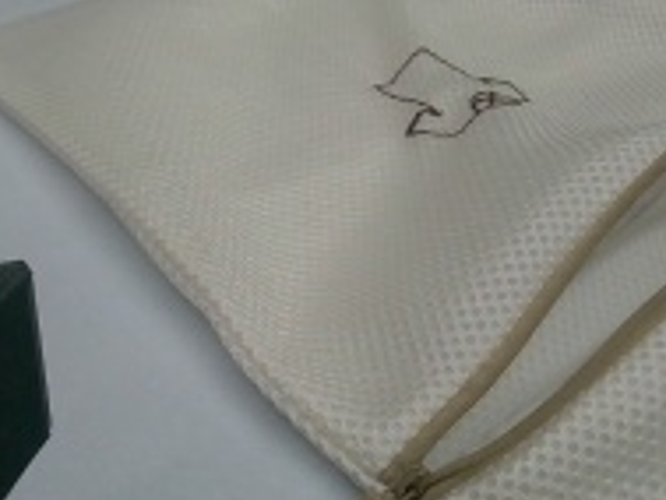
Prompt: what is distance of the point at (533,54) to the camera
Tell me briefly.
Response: 0.352 m from the camera.

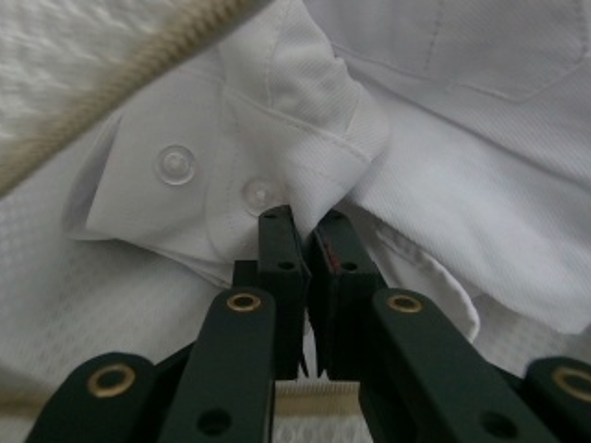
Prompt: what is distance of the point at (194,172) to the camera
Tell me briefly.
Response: 0.117 m from the camera.

